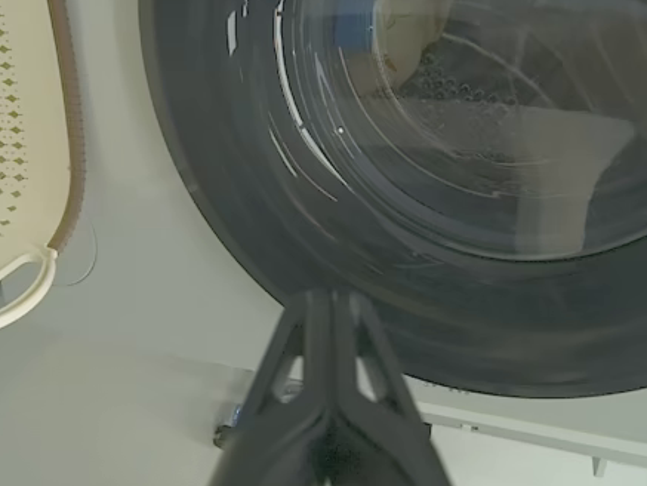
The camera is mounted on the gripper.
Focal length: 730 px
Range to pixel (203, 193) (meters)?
0.474 m

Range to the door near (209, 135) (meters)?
0.463 m

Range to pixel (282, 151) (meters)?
0.487 m

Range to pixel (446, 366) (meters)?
0.497 m

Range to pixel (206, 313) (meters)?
0.560 m

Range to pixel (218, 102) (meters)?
0.457 m

